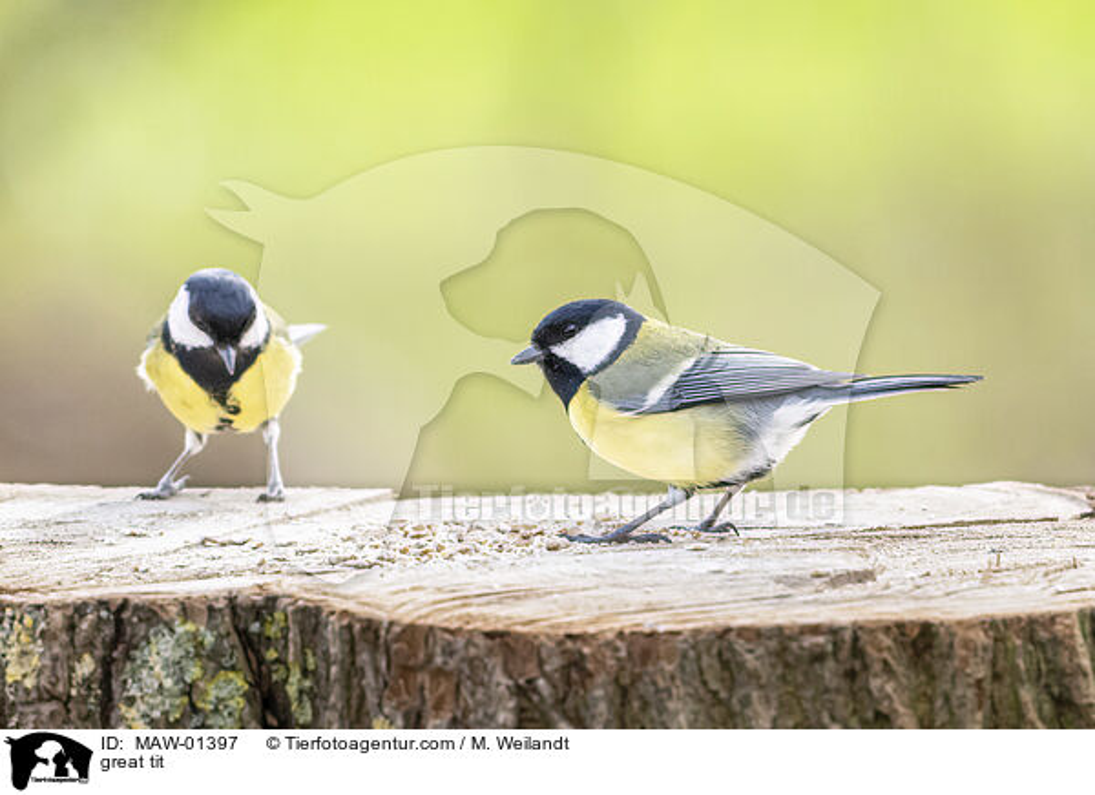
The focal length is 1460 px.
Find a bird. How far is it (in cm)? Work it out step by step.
Location: (687, 402)
Edges: (511, 361), (979, 380)
Size in pixels = sqrt((979 - 511)^2 + (380 - 361)^2) = 468 px
Physical size: about 13.5 cm
Depth = focal length * physical size / size in pixels = 1460 * 13.5 / 468 = 42.1 cm
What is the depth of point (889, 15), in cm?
56.1
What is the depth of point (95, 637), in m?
0.344
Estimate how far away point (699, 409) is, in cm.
42.0
